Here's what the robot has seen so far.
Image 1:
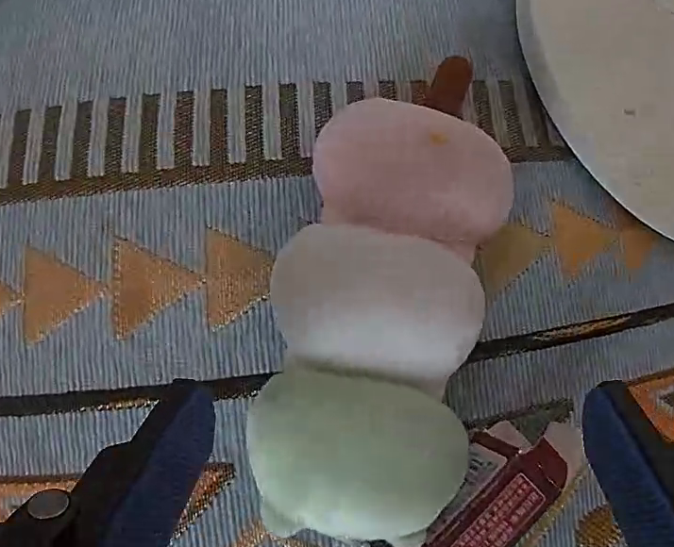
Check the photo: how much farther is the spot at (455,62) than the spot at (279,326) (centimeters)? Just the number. 4.3
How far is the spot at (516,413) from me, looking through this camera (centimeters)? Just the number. 15.9
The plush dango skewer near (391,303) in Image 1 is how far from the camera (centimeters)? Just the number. 13.1
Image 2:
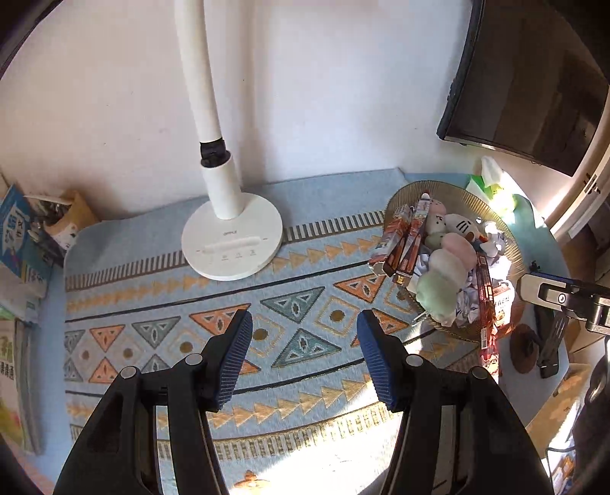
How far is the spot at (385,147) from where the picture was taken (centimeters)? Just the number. 38.4
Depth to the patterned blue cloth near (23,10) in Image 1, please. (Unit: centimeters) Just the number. 16.1
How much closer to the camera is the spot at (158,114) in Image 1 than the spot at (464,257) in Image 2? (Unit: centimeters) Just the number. 6.1
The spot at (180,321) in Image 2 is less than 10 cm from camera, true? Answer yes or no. No
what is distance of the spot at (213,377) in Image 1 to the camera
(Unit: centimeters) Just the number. 14.9
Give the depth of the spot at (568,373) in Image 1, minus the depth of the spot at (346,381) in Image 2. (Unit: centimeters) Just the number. -8.0
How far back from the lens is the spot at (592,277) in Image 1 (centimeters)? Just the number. 17.2
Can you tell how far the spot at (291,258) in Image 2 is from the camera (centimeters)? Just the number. 33.0
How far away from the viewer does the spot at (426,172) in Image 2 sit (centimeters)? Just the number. 45.4
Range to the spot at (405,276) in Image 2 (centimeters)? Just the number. 21.5
